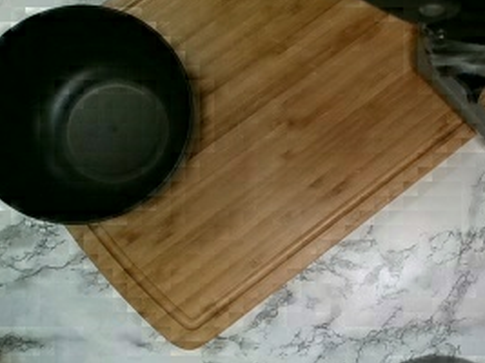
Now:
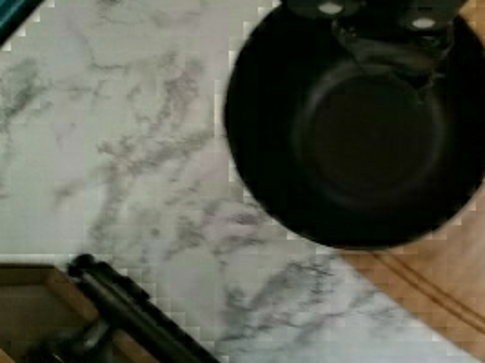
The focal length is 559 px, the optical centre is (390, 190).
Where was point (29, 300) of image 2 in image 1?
out of view
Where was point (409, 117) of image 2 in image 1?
[146, 121]
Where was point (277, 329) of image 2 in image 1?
[1, 269]
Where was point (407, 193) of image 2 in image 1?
[127, 182]
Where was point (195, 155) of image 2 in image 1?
out of view
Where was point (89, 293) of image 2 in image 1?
out of view
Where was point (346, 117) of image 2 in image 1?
[93, 109]
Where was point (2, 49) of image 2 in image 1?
out of view
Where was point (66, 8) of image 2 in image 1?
out of view
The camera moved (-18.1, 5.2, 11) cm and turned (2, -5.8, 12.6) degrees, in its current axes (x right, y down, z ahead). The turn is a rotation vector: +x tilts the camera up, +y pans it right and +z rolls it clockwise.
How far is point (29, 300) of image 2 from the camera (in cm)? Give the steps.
Same point in image 1: out of view, so can't triangulate
Estimated depth ≈ 37.2 cm
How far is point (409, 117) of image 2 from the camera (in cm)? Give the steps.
Same point in image 1: (146, 121)
Lens distortion: small
Without the rotation = (146, 121) rotated by (-2, 5.8, -12.6) degrees = (204, 189)
Shift in x = 204 - 409 = -205 px
Pixels from centre = 204 - 390 = -186 px
Depth = (focal length * move right - pixels from centre * move ahead) / shift = (559 * (-18.1) - (-186) * 11) / (-205) = (-10117.9 - (-2046)) / (-205) = -8071.9 / (-205) = 39.4 cm
